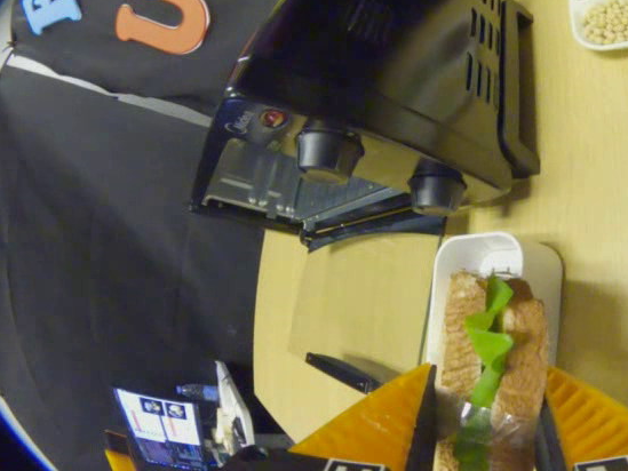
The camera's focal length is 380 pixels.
Question: Ranking pixel [446, 14] and the brown-bread sandwich at [492, 352] by distance from the camera, which comes out farther?
Options: pixel [446, 14] | the brown-bread sandwich at [492, 352]
Answer: pixel [446, 14]

Question: Depth reading at the white dish at [497, 254]?
Options: 11 cm | 21 cm | 6 cm | 39 cm
Answer: 21 cm

Question: How much distance separates the camera from the oven at [384, 68]?
Options: 17 cm | 9 cm
Answer: 17 cm

Question: Camera-to-pixel [422, 188] range?
Options: 20 cm | 11 cm
Answer: 20 cm

Question: Which has the larger depth value, pixel [220, 289] or pixel [265, 60]?
Options: pixel [220, 289] | pixel [265, 60]
Answer: pixel [220, 289]

Question: Tell me which of pixel [445, 256] and pixel [338, 85] sits nearer to the lens.
Options: pixel [338, 85] | pixel [445, 256]
Answer: pixel [338, 85]

Question: Where along the depth axis is pixel [573, 30], counting from the camera?
Options: 12 cm | 17 cm | 25 cm | 35 cm
Answer: 17 cm

